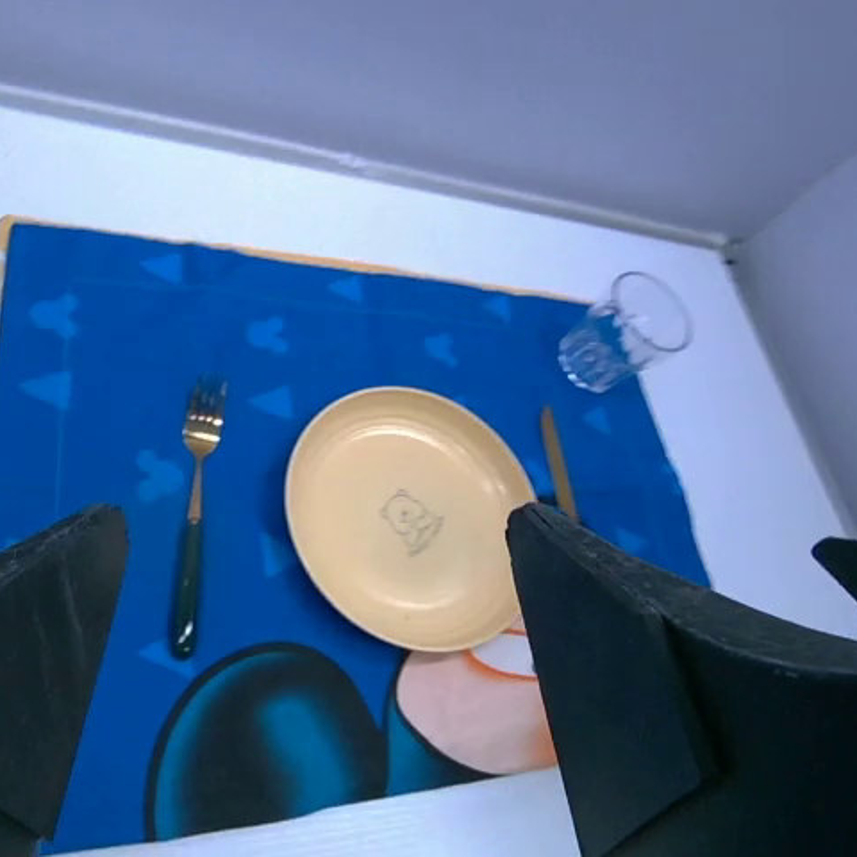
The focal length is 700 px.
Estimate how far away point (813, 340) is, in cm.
81.1
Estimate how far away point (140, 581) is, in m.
0.424
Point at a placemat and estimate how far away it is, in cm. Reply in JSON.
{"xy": [293, 715], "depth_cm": 42.3}
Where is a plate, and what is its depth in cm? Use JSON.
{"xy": [404, 490], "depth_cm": 52.1}
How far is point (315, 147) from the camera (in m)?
0.665
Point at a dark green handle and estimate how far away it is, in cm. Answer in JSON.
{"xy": [186, 599], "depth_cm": 42.5}
